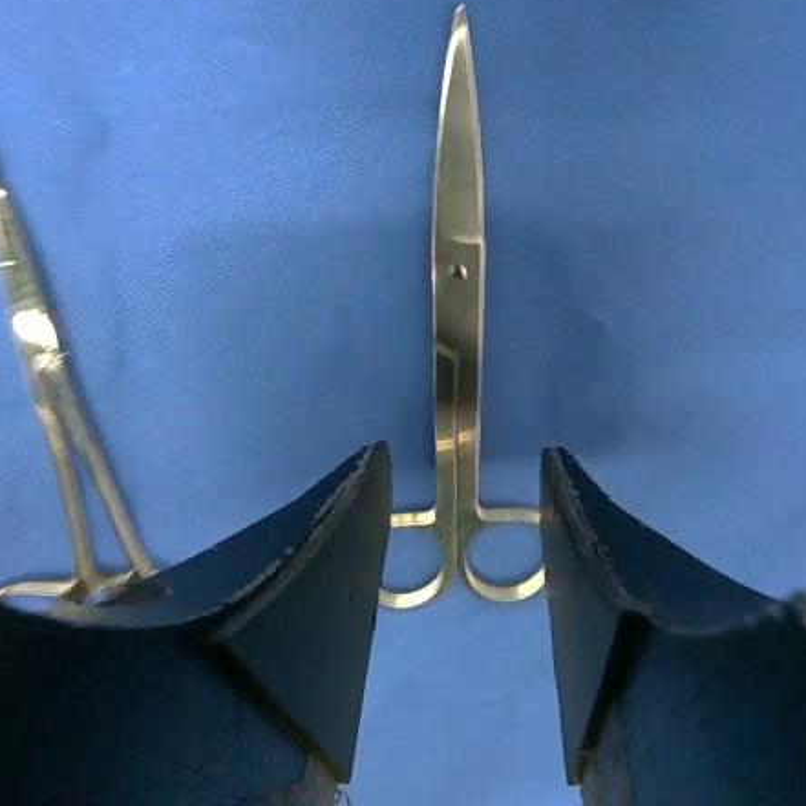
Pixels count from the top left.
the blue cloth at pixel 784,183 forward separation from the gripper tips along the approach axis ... 4.7 centimetres
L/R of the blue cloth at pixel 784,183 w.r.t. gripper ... right
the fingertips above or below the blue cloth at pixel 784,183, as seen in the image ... below
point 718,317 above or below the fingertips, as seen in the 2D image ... above
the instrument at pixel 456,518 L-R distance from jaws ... 0.4 centimetres to the left
